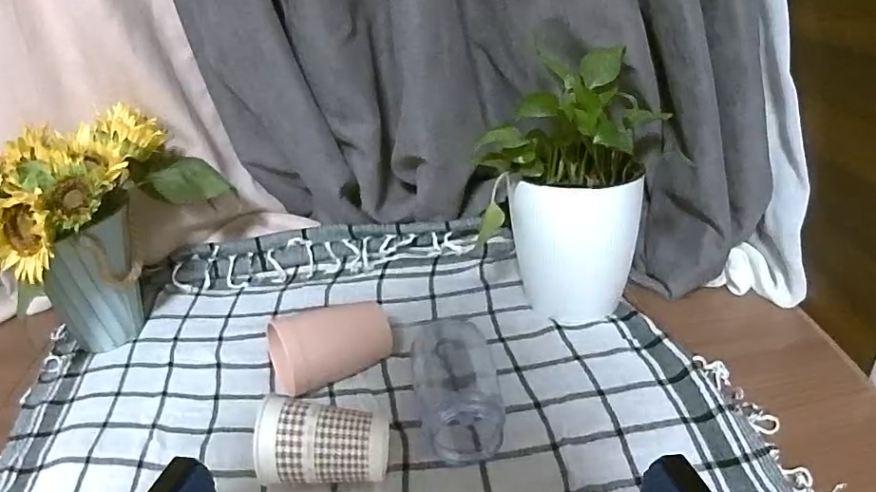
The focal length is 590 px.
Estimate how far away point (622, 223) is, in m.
0.542
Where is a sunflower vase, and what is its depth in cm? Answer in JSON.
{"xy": [92, 288], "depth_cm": 58.6}
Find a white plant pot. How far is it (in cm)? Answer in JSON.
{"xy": [574, 259], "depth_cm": 55.9}
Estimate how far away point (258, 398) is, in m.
0.537
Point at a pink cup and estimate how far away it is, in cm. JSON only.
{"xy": [330, 347], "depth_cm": 52.1}
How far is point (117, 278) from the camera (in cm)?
60.7
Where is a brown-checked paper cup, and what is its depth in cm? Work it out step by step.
Location: (322, 440)
Opposite edges: (254, 439), (389, 439)
Size in the image = 389 − 254 = 135 px
Actual size ≈ 9.9 cm
Depth = focal length × actual size / size in the image = 590 × 9.9 / 135 = 43.3 cm
